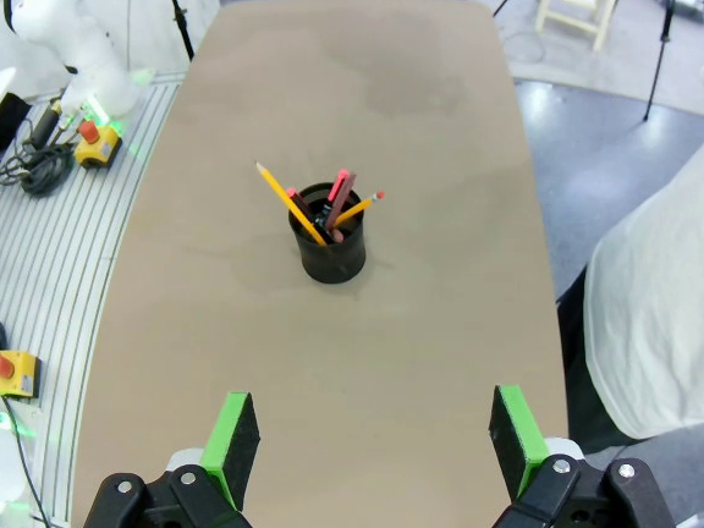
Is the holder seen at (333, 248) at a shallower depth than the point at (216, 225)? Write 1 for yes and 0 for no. 1
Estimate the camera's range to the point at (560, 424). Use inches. 18 inches.
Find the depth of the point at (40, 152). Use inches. 32 inches.
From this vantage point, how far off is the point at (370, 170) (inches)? 25 inches.
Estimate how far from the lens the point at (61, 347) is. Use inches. 26 inches.
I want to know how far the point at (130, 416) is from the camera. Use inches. 19 inches.
